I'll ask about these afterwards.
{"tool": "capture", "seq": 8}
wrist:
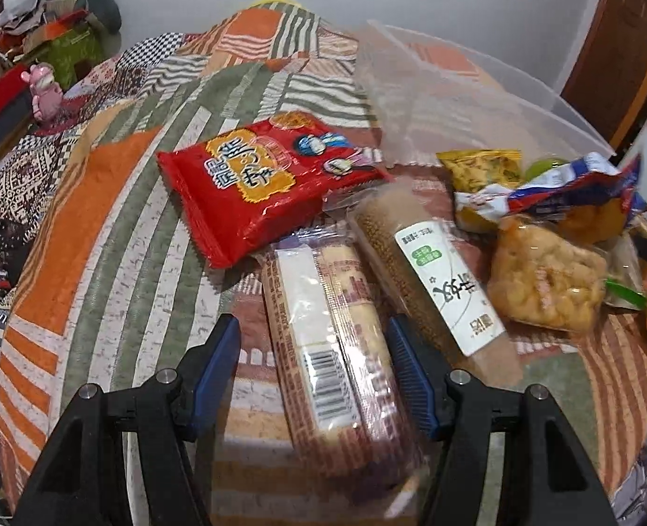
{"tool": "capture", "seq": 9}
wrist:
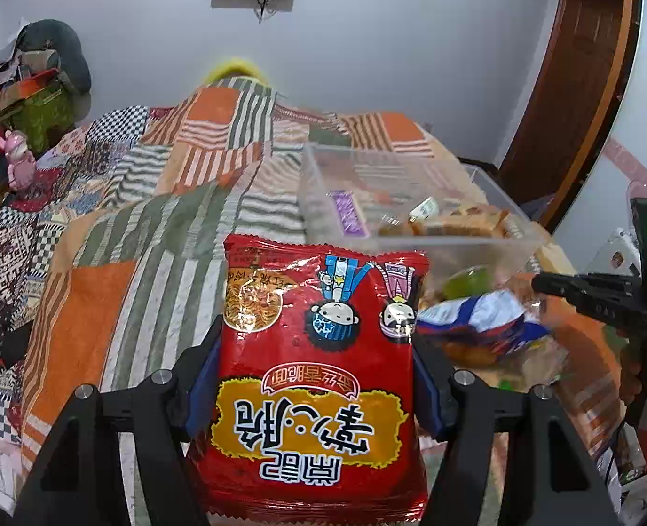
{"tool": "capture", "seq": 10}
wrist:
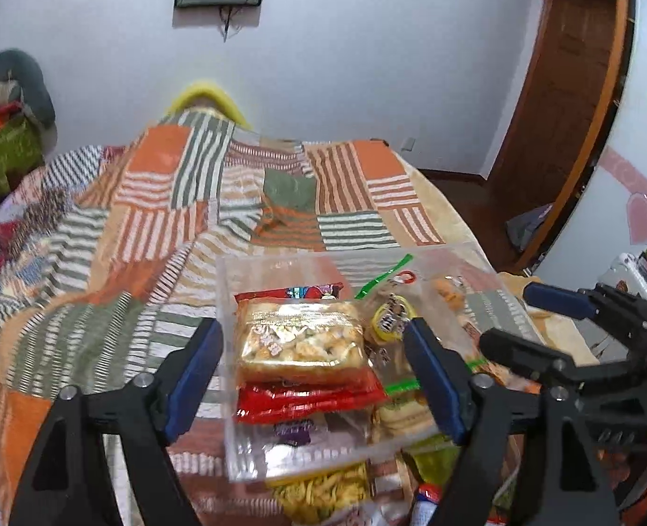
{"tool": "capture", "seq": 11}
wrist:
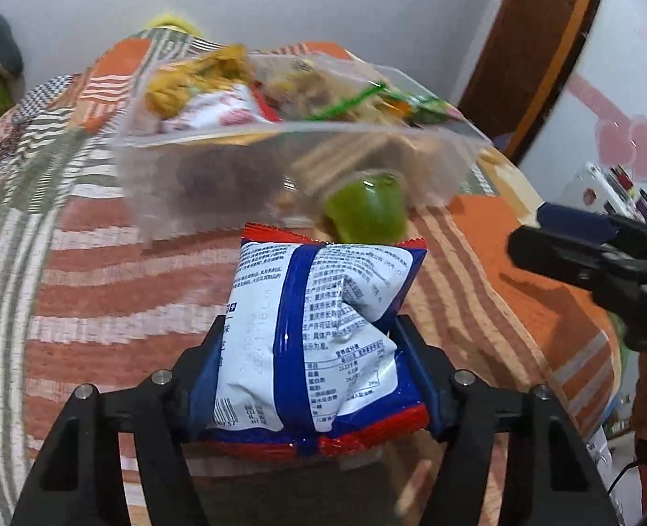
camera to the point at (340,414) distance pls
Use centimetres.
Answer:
about 8.1 cm
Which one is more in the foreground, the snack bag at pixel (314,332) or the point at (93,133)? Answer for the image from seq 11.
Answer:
the snack bag at pixel (314,332)
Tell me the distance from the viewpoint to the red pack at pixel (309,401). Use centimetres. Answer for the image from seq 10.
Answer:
about 15.7 cm
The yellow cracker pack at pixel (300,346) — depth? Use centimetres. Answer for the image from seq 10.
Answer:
about 15.7 cm
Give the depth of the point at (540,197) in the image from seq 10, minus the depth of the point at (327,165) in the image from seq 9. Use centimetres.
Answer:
123.6 cm
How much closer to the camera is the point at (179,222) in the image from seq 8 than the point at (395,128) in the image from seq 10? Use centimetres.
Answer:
148.2 cm
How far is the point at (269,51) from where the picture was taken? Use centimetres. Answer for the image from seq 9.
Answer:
about 119.7 cm
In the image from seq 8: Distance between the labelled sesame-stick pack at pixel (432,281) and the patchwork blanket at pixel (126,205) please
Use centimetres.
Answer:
about 16.0 cm
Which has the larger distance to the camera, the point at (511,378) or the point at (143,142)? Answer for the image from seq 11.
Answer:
the point at (511,378)
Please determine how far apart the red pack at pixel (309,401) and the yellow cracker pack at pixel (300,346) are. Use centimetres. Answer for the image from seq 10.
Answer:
about 3.6 cm
